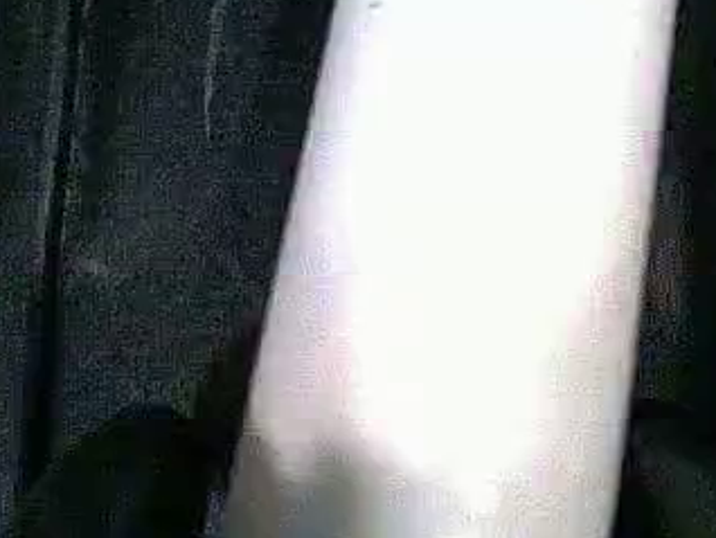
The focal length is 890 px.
Pick the nearer of the spot at (424, 352) and the spot at (266, 79). Reply in plain English. Measured from the camera, the closer of the spot at (424, 352) and the spot at (266, 79) is the spot at (424, 352).
How far back from the lens is the spot at (487, 226)? Reply in plain English. In camera coordinates, the spot at (487, 226) has a depth of 86mm.
Which one is farther, camera-wise: the spot at (84, 55) or the spot at (633, 151)? Reply in plain English. Between the spot at (84, 55) and the spot at (633, 151), the greater distance from the camera belongs to the spot at (84, 55).
If you stretched a string from the spot at (424, 352) straight to the leg at (473, 257), how long would it be? Reply in plain English. The real-world distance between the spot at (424, 352) and the leg at (473, 257) is approximately 10mm.
Guess how far the leg at (473, 257) is from the lens. Reply in plain English. Relative to the camera, the leg at (473, 257) sits at a depth of 85mm.
Can you tell if the spot at (374, 534) is more than 50mm away from the camera? yes
